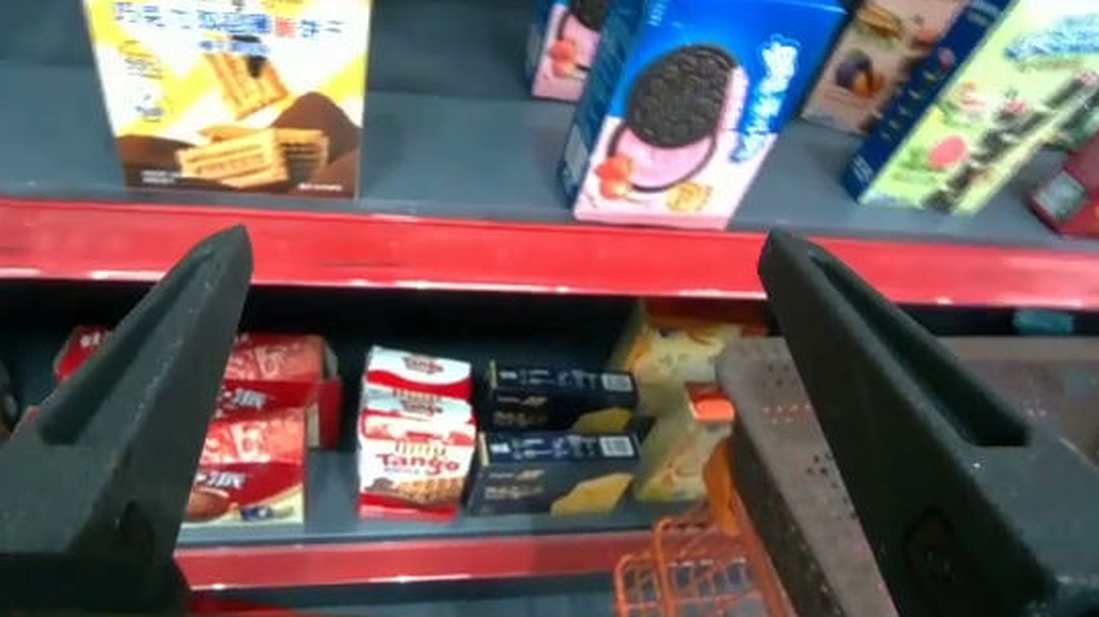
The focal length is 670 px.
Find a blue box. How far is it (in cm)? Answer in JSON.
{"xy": [721, 25], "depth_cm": 31.5}
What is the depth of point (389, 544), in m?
0.672
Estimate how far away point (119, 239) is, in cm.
34.9
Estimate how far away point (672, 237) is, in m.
0.399
